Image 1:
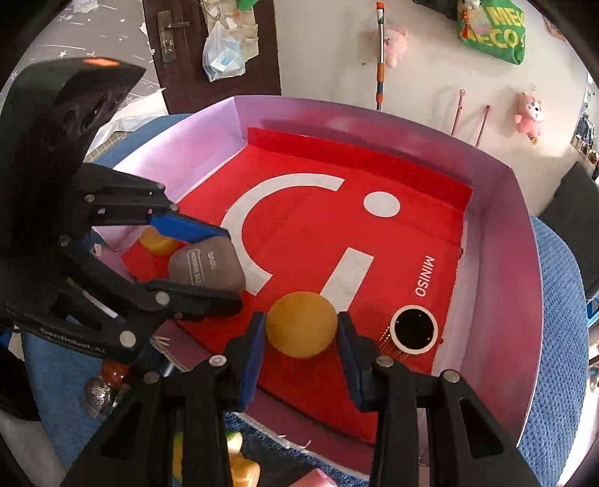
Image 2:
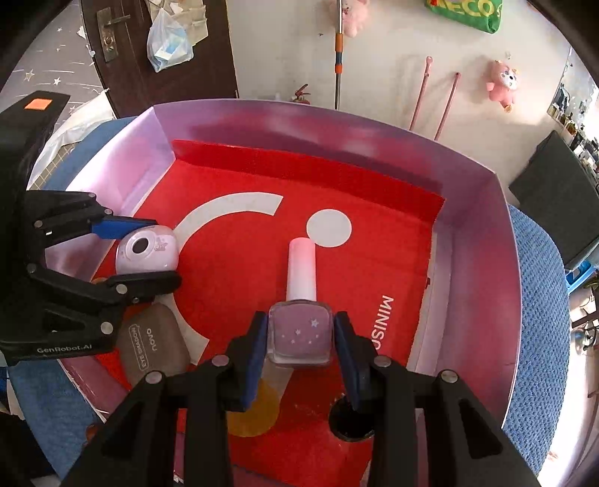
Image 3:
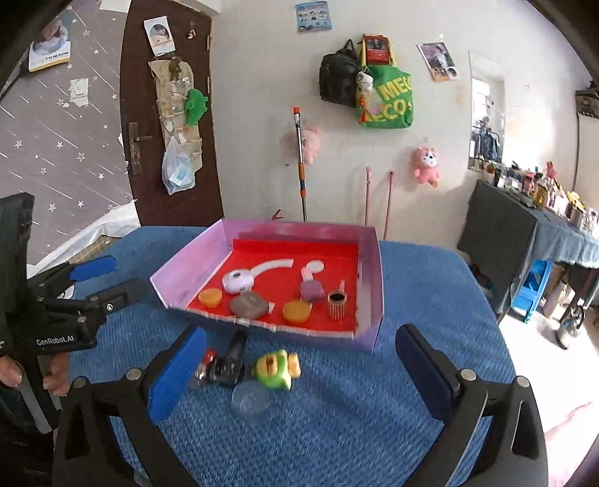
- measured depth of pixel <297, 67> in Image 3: 103.9 cm.
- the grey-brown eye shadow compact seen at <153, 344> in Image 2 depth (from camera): 10.8 cm.
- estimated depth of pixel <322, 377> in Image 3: 23.3 cm.
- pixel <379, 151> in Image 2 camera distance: 13.8 cm.
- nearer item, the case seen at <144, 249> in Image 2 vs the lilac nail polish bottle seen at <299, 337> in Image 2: The lilac nail polish bottle.
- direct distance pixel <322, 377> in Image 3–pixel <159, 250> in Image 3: 49.3 cm.
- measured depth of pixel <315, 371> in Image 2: 12.1 cm.
